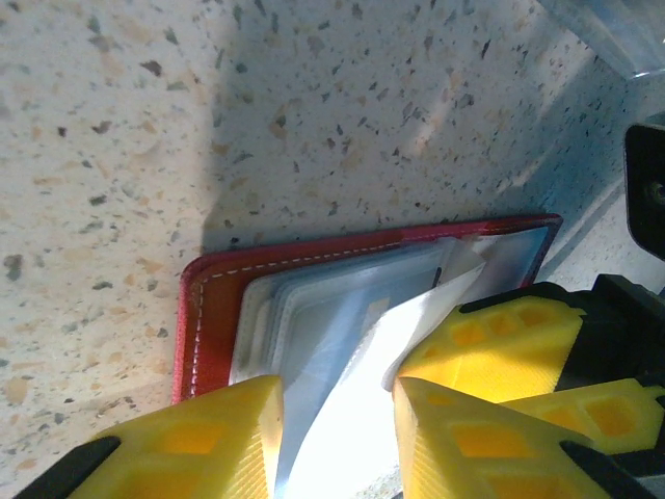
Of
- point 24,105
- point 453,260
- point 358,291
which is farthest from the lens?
point 453,260

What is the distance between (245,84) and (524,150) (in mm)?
100

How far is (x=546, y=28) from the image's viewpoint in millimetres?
106

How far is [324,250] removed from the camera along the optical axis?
9.2 centimetres

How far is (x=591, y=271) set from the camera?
261mm

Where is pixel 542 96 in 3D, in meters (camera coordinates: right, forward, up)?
(0.064, 0.121, 0.046)

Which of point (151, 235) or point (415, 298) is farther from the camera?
point (415, 298)

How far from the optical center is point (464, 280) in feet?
0.42

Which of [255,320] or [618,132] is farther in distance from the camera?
[618,132]

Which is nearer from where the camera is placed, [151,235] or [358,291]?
[151,235]

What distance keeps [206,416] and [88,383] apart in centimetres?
2.6

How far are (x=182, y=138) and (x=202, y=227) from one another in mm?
17

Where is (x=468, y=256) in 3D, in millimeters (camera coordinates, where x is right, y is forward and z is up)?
(42, 124, -2)

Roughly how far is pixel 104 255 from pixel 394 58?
66mm

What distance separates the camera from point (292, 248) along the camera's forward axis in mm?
87

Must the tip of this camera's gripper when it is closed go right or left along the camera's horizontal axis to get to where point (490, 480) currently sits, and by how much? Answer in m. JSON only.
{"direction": "right", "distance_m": 0.021}

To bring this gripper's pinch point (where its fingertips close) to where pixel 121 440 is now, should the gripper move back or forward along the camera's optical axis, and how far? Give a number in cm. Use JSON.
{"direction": "back", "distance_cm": 3.0}

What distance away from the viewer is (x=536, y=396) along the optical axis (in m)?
0.11

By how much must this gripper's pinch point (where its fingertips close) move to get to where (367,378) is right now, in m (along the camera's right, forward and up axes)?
(0.009, 0.031, -0.006)

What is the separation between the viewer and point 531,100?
0.12 m

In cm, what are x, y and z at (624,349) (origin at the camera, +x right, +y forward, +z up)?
(9.9, 13.5, -3.4)

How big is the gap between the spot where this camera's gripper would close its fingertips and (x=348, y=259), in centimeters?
3.2

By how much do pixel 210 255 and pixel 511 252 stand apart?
0.12 meters

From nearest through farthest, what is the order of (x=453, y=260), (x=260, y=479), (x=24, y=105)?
(x=24, y=105), (x=260, y=479), (x=453, y=260)

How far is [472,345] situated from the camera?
0.434 feet

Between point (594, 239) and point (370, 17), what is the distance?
0.21m

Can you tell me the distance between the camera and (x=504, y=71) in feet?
0.34
